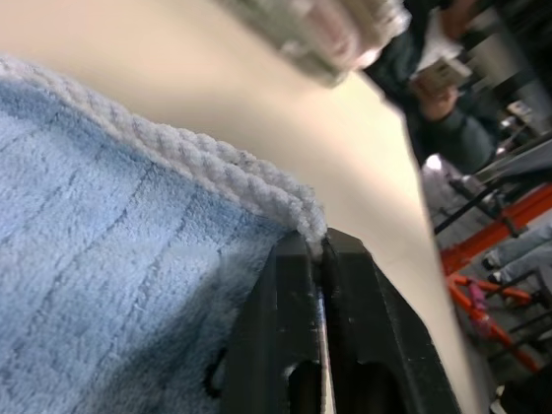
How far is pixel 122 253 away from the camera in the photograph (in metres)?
0.09

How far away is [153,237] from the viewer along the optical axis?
0.09 m

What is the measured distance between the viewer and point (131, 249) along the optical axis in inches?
3.46

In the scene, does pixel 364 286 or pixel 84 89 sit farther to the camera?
pixel 84 89

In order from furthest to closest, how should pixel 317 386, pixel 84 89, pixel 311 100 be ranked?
pixel 311 100, pixel 84 89, pixel 317 386

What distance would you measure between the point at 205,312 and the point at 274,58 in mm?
370

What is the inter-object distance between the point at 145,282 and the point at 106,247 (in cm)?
1.2

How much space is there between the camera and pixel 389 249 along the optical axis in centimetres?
27.3

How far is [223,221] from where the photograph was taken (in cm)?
10.0

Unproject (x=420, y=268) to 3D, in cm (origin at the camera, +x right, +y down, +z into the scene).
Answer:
(10.5, 4.5, 28.3)

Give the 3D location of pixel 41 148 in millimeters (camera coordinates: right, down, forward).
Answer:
(-58, -14, 94)

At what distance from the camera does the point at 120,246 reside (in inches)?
3.44

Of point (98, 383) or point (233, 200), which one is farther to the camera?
point (233, 200)

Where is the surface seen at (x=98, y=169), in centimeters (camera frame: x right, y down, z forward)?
(-4.5, -1.0, 9.7)

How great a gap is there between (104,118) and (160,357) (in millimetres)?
63

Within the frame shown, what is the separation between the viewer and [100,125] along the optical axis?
0.10 metres

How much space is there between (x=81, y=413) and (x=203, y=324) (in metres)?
0.03

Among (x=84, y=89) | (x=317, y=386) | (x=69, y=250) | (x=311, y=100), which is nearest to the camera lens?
(x=317, y=386)

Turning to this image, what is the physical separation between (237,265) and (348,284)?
34 millimetres

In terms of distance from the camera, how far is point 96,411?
69 millimetres

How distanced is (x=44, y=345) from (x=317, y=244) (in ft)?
0.19

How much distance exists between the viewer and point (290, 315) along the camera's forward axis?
65 mm

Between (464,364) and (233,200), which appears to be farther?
(464,364)
